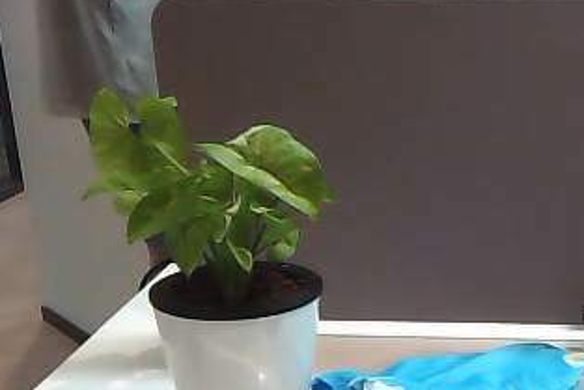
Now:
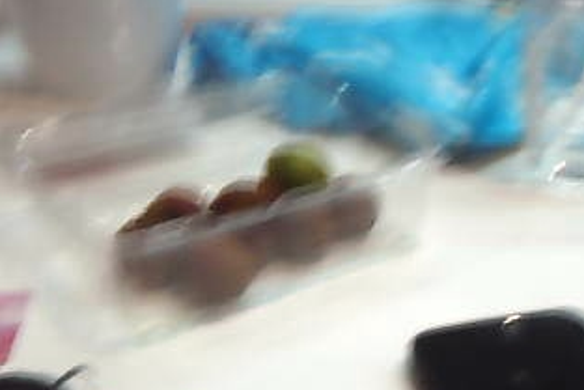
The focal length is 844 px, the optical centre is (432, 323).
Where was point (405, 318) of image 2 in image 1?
out of view
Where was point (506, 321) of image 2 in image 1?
out of view
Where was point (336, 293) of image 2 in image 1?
out of view
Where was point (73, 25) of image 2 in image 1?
out of view
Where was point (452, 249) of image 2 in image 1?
out of view
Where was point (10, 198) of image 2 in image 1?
out of view
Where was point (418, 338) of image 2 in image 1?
out of view
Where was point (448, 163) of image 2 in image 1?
out of view
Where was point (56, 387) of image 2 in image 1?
out of view
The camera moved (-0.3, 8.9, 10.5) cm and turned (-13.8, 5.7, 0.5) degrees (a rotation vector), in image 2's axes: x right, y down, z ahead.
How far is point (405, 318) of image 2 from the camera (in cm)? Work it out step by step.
In image 1: out of view, so can't triangulate
Depth by eye ≈ 37.5 cm
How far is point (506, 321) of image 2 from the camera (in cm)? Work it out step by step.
In image 1: out of view, so can't triangulate
Depth by eye ≈ 35.4 cm
